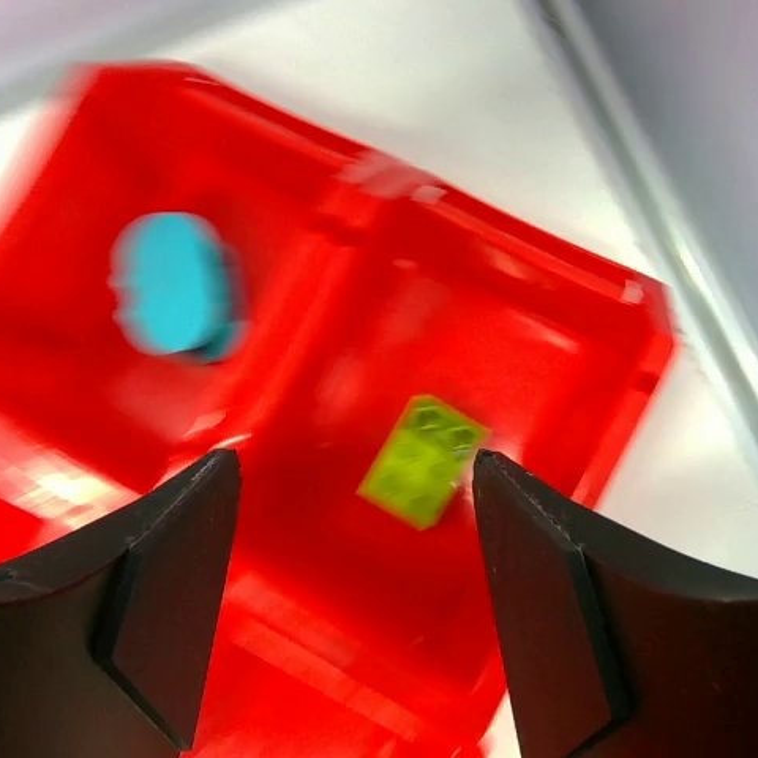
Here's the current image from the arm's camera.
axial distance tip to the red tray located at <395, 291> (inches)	5.3
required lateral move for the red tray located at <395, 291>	right
